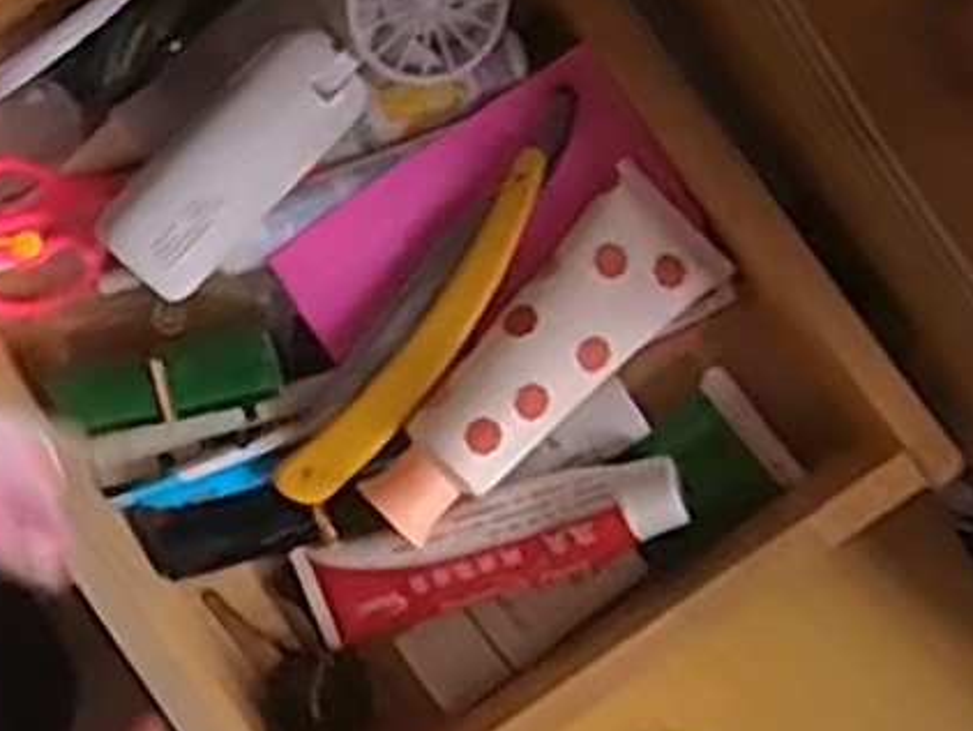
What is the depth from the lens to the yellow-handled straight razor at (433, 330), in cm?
50.6
